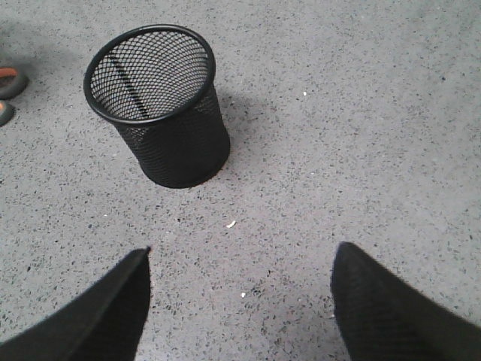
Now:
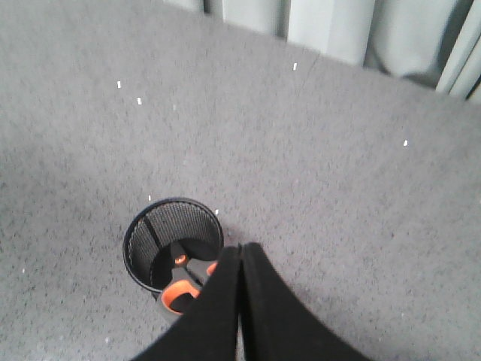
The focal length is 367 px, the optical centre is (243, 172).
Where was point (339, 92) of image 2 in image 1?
out of view
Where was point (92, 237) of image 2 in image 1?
[68, 123]
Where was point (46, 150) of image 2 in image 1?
[15, 46]
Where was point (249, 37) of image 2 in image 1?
out of view
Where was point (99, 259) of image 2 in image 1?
[78, 145]
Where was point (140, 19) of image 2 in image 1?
out of view
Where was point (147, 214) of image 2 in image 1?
[113, 47]
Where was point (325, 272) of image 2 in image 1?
[358, 129]
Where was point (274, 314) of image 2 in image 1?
on the gripper
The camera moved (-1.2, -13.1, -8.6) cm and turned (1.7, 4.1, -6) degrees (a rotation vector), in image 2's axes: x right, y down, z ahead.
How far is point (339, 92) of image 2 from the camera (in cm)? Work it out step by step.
In image 1: out of view, so can't triangulate
Depth ≈ 55.1 cm
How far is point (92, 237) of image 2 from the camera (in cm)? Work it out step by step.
In image 1: (68, 123)
Lens distortion: small
Without the rotation = (68, 123) rotated by (-1.7, -4.1, 6) degrees = (41, 112)
Shift in y = 112 − 237 = -125 px
Pixels from centre = 112 − 172 = -60 px
Depth = (focal length × move down − pixels from centre × move ahead) ÷ shift = (367 × (-13.1) − (-60) × (-8.6)) ÷ (-125) = (-4807.7 − 516) ÷ (-125) = -5323.7 ÷ (-125) = 42.6 cm
